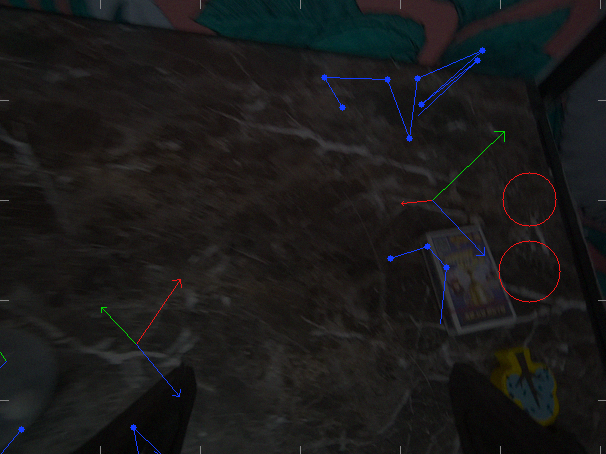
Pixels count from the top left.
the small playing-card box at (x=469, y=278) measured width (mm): 65
